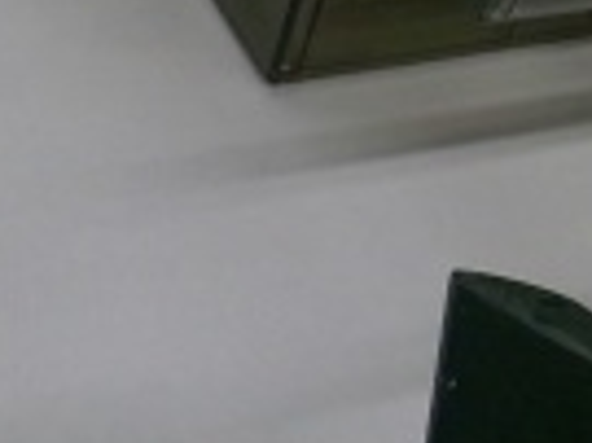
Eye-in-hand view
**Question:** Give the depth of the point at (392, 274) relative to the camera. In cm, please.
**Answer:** approx. 24.7 cm

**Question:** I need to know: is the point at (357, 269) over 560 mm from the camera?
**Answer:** nope

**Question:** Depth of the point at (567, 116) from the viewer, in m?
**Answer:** approx. 0.301 m

